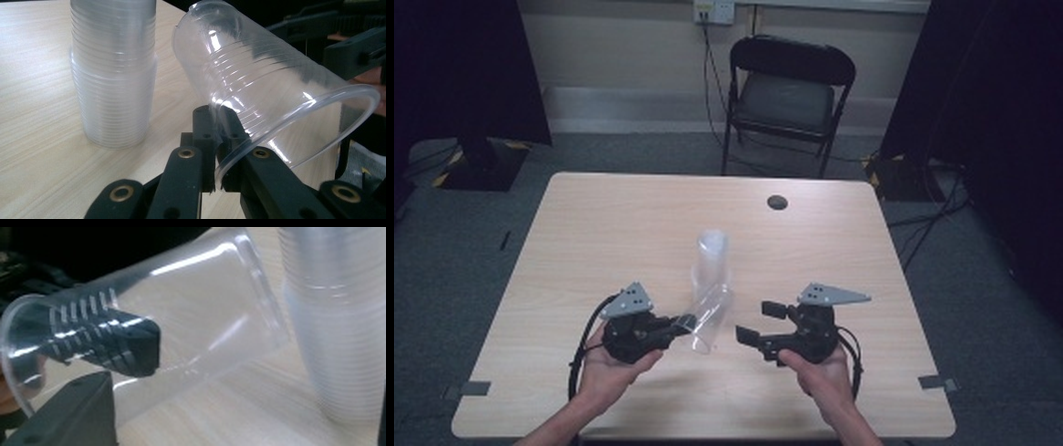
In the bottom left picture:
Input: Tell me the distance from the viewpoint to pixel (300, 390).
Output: about 267 millimetres
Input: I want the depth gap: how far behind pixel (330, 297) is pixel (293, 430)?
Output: about 66 millimetres
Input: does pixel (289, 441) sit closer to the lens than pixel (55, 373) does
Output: no
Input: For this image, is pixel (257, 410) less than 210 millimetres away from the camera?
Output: no
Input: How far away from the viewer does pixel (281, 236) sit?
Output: about 189 millimetres
